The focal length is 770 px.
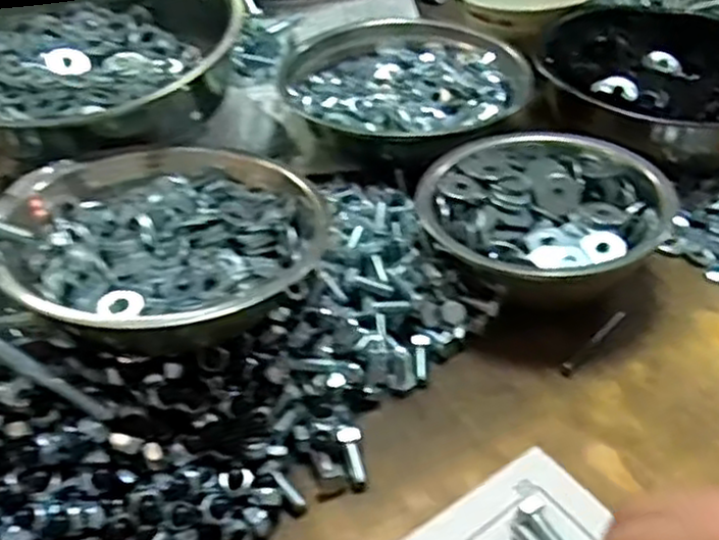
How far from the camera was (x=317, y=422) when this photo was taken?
0.452 metres

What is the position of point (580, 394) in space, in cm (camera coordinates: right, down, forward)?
(14.1, 7.9, 48.0)

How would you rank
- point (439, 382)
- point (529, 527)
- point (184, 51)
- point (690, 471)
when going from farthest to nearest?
point (184, 51) > point (439, 382) > point (690, 471) > point (529, 527)

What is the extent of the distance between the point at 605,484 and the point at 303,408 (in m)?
0.181

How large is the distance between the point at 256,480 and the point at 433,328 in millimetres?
159

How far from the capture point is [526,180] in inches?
22.09

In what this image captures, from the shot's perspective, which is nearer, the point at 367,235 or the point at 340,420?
the point at 340,420

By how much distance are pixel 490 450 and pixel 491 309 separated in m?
0.099

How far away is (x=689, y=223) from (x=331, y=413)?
1.133 feet

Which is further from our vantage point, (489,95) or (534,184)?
(489,95)

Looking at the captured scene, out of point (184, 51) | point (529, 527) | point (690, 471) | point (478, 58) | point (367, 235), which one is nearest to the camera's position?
point (529, 527)

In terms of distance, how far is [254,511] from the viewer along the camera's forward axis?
41.1 centimetres

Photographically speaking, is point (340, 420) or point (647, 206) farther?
point (647, 206)

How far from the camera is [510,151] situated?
604 millimetres

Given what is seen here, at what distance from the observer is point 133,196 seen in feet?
1.613

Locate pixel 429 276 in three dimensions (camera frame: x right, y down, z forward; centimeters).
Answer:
(4.8, 0.4, 52.3)

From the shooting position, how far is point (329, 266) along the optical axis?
0.524m

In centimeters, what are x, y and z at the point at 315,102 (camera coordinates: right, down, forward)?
(-3.8, -14.7, 67.7)

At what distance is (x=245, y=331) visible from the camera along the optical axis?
0.461 metres

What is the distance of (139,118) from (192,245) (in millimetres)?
130

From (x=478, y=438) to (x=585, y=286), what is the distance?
6.36 inches

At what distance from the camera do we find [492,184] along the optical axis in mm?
560

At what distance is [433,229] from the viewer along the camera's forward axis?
52.0 centimetres
